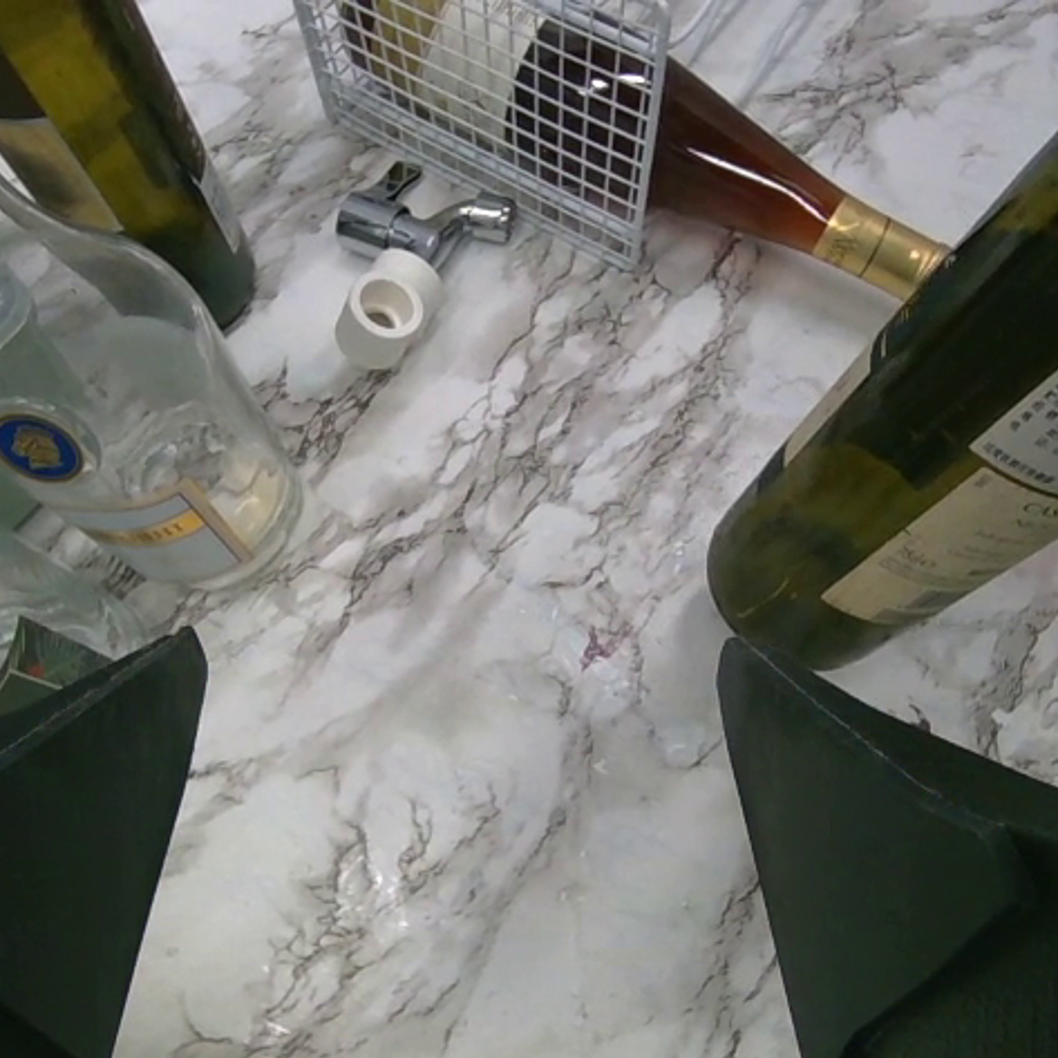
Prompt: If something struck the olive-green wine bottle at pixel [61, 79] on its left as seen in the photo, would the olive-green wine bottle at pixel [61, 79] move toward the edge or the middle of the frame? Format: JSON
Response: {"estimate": "the middle"}

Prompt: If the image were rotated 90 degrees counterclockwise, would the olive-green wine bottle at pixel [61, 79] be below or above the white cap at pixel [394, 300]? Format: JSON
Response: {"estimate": "below"}

